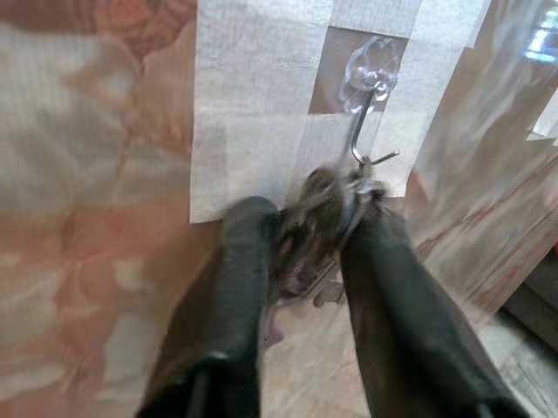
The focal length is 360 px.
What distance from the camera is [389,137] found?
0.134m

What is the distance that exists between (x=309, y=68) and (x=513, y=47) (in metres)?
0.106

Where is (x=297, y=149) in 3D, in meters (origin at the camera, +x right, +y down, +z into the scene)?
(0.005, -0.019, 0.112)

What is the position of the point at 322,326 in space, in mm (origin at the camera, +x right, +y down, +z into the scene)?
(24, 70, 207)

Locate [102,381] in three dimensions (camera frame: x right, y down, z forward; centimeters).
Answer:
(-6.5, 6.3, 12.8)

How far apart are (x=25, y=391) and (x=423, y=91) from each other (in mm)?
168

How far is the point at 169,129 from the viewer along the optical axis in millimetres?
85

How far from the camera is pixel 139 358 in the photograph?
13.1cm

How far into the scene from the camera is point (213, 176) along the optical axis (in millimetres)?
100

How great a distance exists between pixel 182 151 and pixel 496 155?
192 millimetres

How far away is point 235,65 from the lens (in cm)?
8.5

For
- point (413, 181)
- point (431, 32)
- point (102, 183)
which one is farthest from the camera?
point (413, 181)

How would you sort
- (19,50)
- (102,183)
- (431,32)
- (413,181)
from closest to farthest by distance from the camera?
(19,50)
(102,183)
(431,32)
(413,181)

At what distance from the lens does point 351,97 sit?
112 mm

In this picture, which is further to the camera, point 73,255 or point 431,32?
point 431,32

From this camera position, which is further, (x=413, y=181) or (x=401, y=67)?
(x=413, y=181)

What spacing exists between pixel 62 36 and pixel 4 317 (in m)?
0.073

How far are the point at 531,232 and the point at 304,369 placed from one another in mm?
336

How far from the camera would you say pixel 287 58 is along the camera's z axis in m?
0.091

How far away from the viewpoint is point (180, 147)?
0.294 feet

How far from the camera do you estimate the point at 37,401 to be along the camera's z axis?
0.116 m

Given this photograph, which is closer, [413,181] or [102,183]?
[102,183]

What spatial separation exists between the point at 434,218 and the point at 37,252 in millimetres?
197
